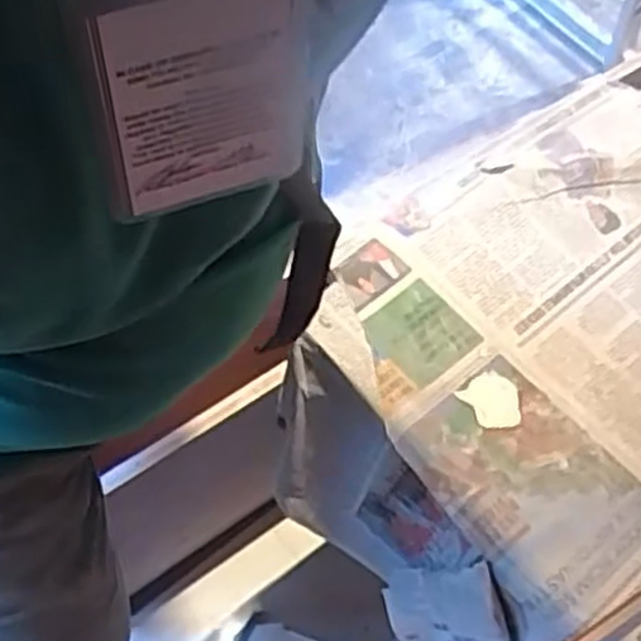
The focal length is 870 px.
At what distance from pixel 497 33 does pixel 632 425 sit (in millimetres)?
1471

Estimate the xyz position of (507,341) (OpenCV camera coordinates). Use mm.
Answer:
(145, 18, 689)

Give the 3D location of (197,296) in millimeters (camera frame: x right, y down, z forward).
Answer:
(-58, -11, 405)

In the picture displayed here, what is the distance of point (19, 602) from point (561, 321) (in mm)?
476

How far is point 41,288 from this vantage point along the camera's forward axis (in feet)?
0.950

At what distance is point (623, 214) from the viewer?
75.9 centimetres

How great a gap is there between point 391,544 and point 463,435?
16.4cm

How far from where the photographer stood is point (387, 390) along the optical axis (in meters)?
0.655

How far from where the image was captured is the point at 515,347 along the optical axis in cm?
68.8

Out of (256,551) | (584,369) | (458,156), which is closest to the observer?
(584,369)

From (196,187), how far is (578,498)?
1.419ft

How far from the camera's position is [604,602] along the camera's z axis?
1.946 ft

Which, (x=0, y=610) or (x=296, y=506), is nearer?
(x=0, y=610)

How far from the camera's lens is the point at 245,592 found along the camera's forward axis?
130.3cm

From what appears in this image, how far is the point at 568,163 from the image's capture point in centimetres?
76.0

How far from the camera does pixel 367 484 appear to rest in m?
0.728

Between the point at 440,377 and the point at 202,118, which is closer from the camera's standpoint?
the point at 202,118

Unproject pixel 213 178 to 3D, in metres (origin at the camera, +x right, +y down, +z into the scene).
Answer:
(-0.037, -0.049, 0.302)

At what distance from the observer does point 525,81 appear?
190.5cm

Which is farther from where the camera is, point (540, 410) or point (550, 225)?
point (550, 225)

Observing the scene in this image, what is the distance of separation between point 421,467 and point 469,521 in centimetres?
5.1

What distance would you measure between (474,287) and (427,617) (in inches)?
10.98

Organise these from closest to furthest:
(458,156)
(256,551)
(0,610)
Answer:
(0,610) → (256,551) → (458,156)
